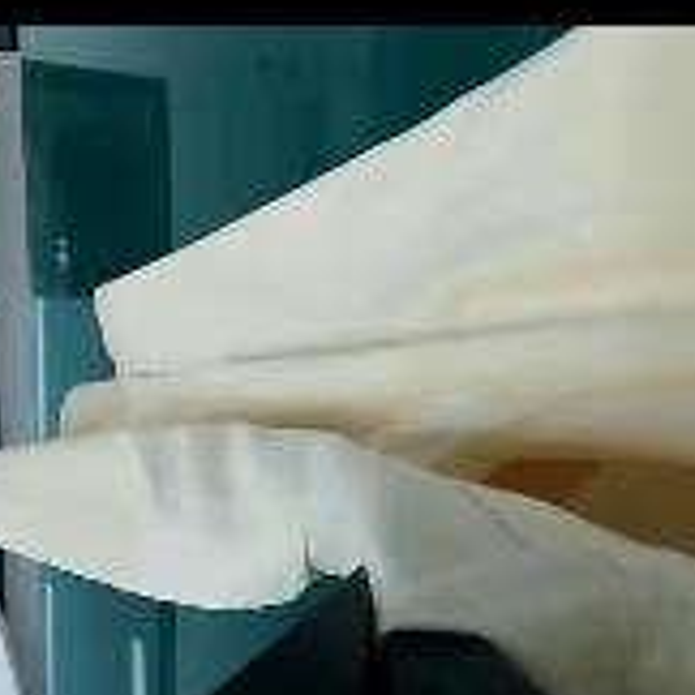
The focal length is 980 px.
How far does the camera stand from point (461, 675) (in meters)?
0.117

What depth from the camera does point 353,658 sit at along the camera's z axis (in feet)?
0.412

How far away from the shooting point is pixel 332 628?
5.27 inches

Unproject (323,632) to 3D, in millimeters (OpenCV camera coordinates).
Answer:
(-3, 39, 133)

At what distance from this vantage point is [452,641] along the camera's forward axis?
128 mm

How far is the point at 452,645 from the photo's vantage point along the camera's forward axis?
126 mm

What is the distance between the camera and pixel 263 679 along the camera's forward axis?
0.119m

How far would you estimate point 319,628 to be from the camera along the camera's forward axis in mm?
134

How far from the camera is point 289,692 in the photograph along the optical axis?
0.113m

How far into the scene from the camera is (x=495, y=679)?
0.116 m
